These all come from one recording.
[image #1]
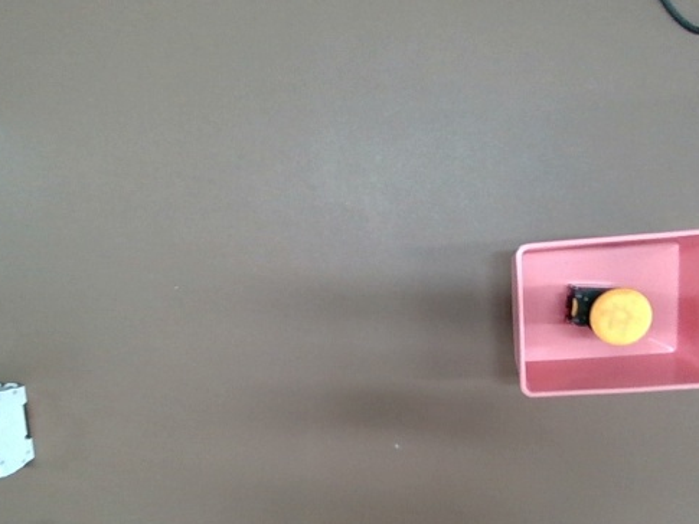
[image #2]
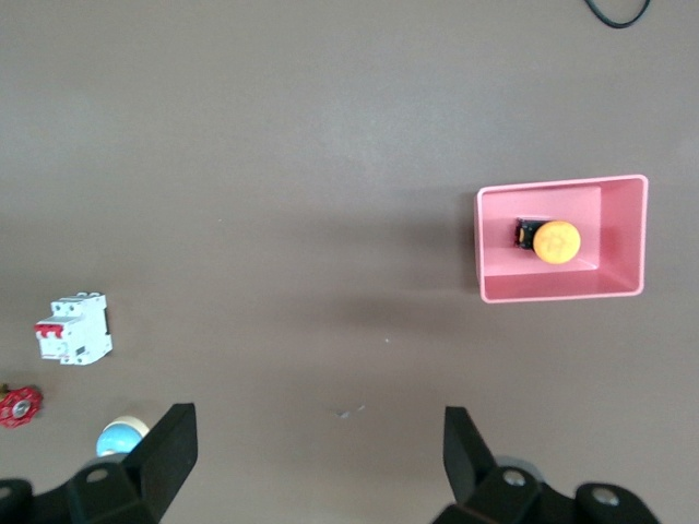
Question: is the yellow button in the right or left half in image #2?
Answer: Right

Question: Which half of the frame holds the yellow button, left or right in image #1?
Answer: Right

